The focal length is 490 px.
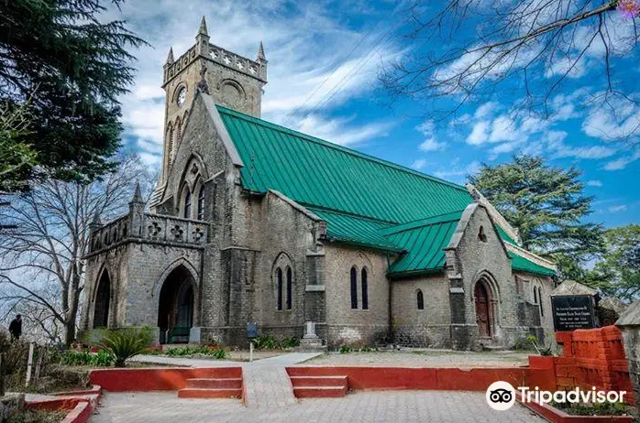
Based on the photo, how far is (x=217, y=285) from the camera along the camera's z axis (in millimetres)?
21499

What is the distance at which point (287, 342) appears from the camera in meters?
20.1

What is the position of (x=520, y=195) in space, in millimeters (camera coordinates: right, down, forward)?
(17231, -1382, 42185)

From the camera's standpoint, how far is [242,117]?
26.6 meters

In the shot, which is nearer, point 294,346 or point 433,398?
point 433,398

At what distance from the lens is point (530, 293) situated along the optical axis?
26.5 m

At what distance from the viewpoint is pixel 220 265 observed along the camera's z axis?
71.9 ft

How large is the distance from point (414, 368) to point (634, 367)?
5240 millimetres

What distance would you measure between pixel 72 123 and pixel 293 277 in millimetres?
10417

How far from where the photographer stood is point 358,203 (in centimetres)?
2678

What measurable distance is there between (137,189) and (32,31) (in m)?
9.09

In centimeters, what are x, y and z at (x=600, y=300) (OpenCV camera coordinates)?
(862, 275, 1510)

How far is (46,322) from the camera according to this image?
32.0 metres

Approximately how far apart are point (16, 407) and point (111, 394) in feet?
13.6

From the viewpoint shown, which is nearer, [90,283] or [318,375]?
[318,375]

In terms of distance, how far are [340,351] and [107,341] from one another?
902 cm

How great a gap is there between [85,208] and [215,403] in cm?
2213

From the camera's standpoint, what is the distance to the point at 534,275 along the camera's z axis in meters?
27.8

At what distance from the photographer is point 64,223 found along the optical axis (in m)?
27.5

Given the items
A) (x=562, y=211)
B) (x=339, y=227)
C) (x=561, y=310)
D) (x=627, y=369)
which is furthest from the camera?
(x=562, y=211)

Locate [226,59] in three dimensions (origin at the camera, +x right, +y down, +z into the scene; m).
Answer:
(-9.12, -14.82, 47.61)

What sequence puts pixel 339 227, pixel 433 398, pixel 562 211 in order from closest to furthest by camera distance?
pixel 433 398 < pixel 339 227 < pixel 562 211
